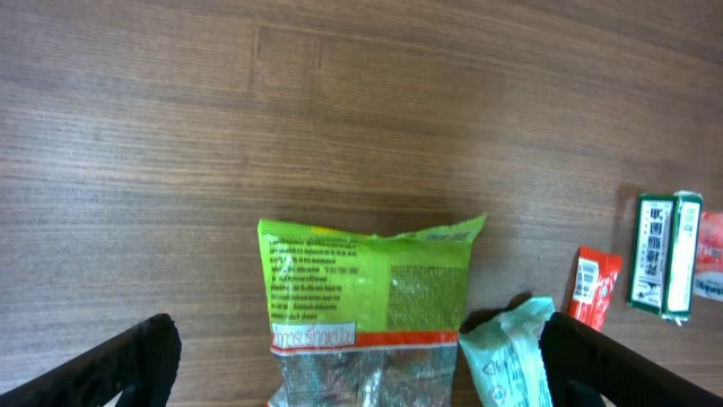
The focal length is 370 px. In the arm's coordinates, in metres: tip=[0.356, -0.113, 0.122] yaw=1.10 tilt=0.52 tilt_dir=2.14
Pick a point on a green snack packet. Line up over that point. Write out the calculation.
Green snack packet: pixel (367, 289)
Where the gripper would land: (304, 264)
Offset right in the image ≈ 0.036 m
Offset up in the image ≈ -0.015 m
Image right, in the arm's axes = (cos(yaw), sin(yaw)) = (cos(1.10), sin(1.10)) = (0.454, 0.891)
Image up, in the arm's axes = (-sin(yaw), cos(yaw)) = (-0.891, 0.454)
Move = offset right · image right + offset up · image up = 0.036 · (0.454, 0.891) + (-0.015) · (-0.891, 0.454) = (0.030, 0.025) m
Goal = tip + move = (0.356, -0.113) + (0.030, 0.025) = (0.386, -0.088) m
Distance to move = √(0.030² + 0.025²) = 0.039 m
Lined up before the move (within 0.02 m)? 0.039 ≥ 0.02, so no
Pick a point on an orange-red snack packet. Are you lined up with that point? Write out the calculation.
Orange-red snack packet: pixel (599, 265)
Where the gripper would land: (304, 264)
Offset right in the image ≈ 0.233 m
Offset up in the image ≈ -0.014 m
Image right, in the arm's axes = (cos(yaw), sin(yaw)) = (cos(1.10), sin(1.10)) = (0.454, 0.891)
Image up, in the arm's axes = (-sin(yaw), cos(yaw)) = (-0.891, 0.454)
Move = offset right · image right + offset up · image up = 0.233 · (0.454, 0.891) + (-0.014) · (-0.891, 0.454) = (0.118, 0.201) m
Goal = tip + move = (0.356, -0.113) + (0.118, 0.201) = (0.474, 0.088) m
Distance to move = √(0.118² + 0.201²) = 0.233 m
Lined up (within 0.02 m)? 0.233 ≥ 0.02, so no
